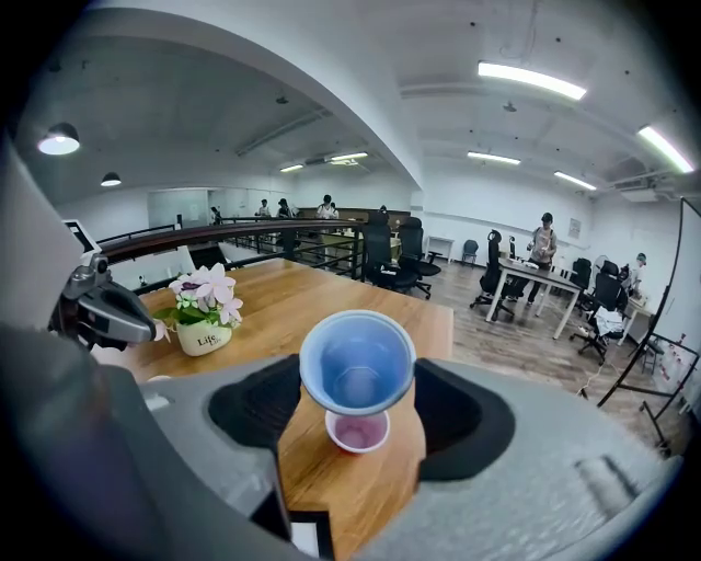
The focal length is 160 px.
Prompt: Give me the range from the camera to the spot at (251, 171). Round it.
Response: 490 cm.

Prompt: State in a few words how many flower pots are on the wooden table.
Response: One flower pot

Prompt: Roughly how much farther back than the spot at (406, 368) is the vase located at (205, 339)? Round it.
Response: 18 cm.

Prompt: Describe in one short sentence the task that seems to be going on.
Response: The gripper seems to be stacking one cup into another.

Prompt: At what distance from the camera does the blue cup located at (358, 367) appear? Round it.
Response: 11 cm.

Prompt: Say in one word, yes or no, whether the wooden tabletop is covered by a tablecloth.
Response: No

